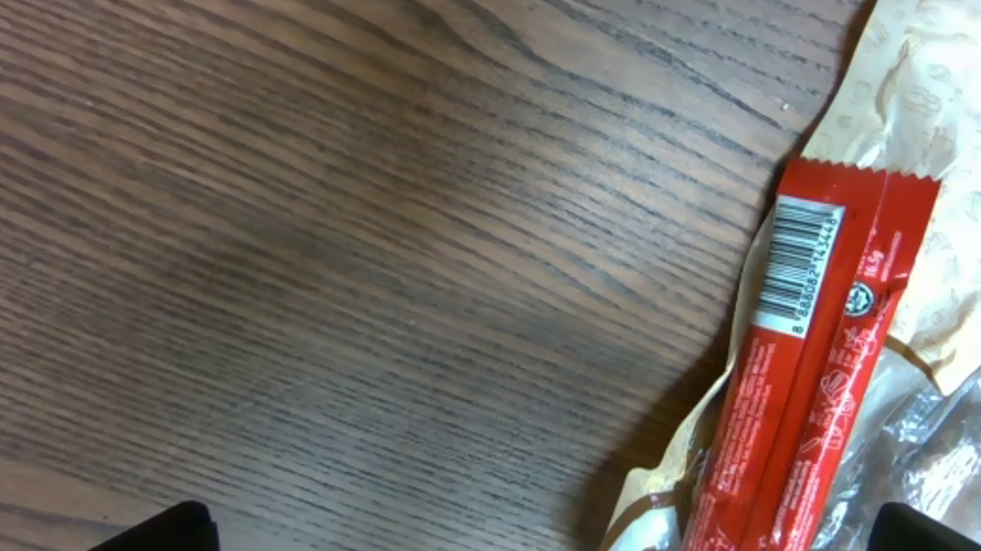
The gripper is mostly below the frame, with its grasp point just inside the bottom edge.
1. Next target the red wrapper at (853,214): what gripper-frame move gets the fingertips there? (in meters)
Estimate: 0.075 meters to the right, 0.032 meters up and 0.069 meters forward.
